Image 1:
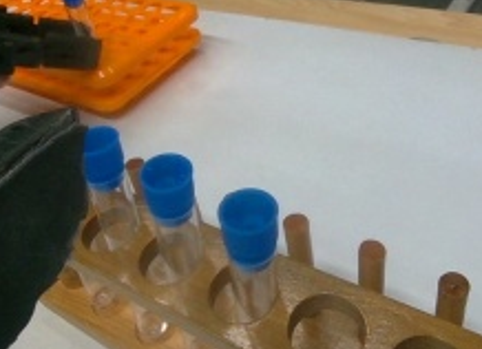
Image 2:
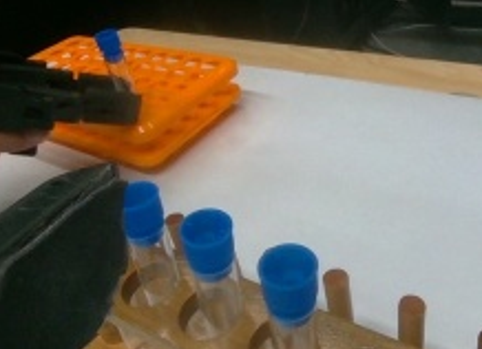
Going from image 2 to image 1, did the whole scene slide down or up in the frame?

up

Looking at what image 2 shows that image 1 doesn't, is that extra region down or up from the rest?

up

